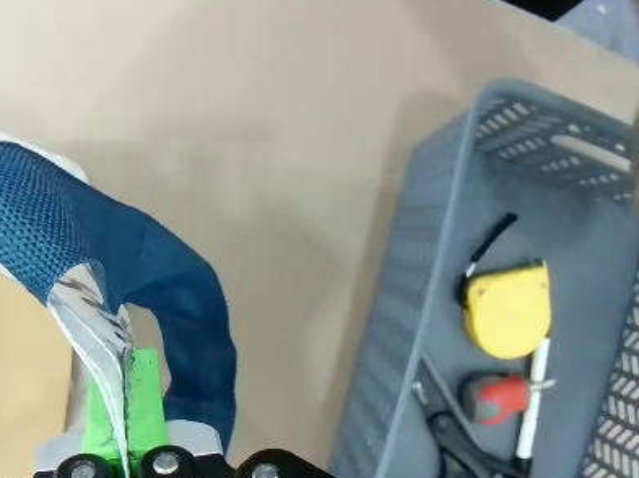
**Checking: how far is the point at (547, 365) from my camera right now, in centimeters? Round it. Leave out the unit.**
37

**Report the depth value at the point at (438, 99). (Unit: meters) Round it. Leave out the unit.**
0.34

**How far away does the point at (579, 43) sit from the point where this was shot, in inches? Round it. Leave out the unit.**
14

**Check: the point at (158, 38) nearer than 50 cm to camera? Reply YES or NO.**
YES.

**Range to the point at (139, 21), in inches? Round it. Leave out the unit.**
12

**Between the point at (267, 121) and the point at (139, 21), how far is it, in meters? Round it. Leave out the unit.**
0.09

